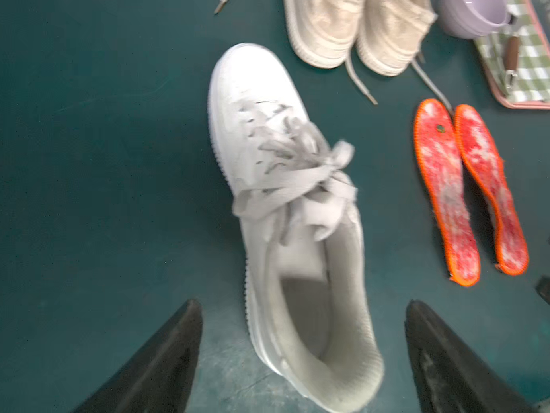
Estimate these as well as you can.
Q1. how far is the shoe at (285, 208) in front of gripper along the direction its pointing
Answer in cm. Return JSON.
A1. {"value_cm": 7.3}

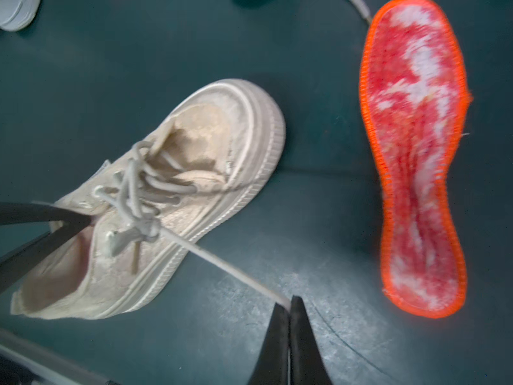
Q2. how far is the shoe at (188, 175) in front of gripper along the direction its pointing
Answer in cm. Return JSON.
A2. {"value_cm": 10.3}

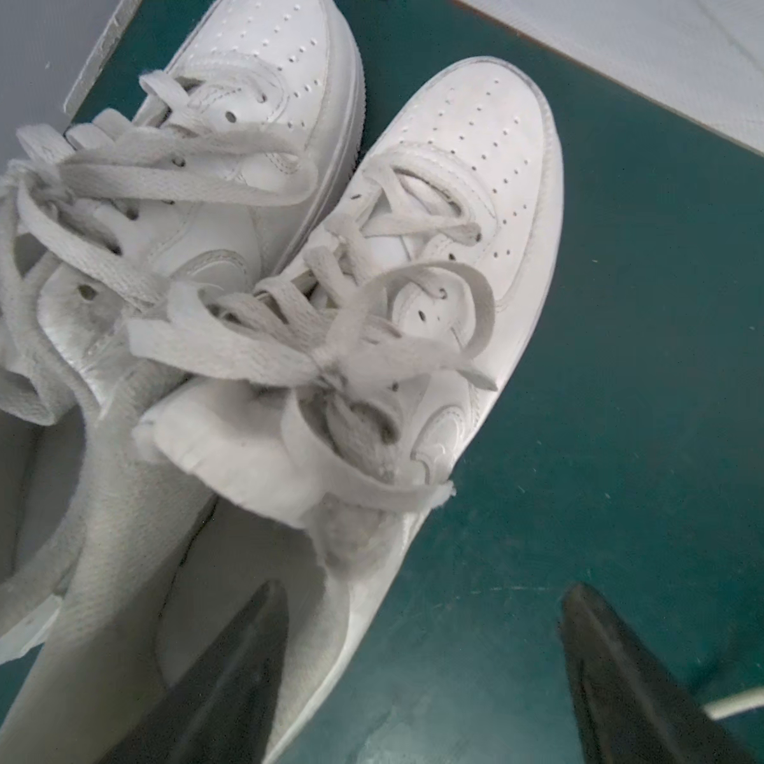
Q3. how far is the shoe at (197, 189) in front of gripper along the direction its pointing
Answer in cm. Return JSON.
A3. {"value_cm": 8.8}

